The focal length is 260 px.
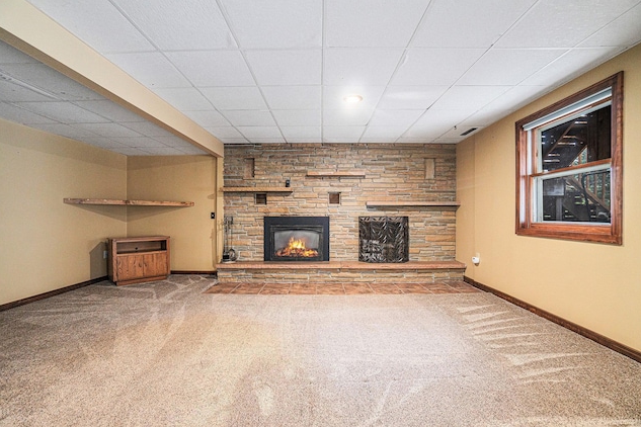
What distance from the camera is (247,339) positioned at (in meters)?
2.34

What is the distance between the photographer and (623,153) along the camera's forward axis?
2.08 m

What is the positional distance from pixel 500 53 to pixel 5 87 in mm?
4398

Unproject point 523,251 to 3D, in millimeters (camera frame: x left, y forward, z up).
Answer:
(-2449, 3159, -459)

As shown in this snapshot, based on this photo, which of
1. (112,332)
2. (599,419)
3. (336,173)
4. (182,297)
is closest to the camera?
(599,419)

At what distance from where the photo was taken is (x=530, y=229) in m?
3.08

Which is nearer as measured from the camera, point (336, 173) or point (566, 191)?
point (566, 191)

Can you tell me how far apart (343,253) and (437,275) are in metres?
1.63

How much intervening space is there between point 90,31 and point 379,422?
10.1 feet

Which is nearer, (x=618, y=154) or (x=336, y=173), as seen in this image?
(x=618, y=154)

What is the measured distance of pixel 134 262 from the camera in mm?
4281

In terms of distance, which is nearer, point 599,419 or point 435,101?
point 599,419

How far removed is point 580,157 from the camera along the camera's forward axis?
2.61 m

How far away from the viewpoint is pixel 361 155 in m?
4.77

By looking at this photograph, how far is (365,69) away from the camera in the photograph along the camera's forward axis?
230cm

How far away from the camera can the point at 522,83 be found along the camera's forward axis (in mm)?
2575

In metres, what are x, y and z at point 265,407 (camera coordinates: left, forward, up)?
(0.31, 1.50, -1.11)

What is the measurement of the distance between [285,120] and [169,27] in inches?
73.9

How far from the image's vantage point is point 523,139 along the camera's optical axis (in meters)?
3.18

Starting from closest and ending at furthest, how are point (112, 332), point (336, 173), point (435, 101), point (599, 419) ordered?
point (599, 419), point (112, 332), point (435, 101), point (336, 173)

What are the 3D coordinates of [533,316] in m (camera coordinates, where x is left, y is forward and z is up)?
(-2.32, 2.85, -1.12)

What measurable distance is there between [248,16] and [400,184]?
3.69m

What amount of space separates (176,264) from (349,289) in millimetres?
3300
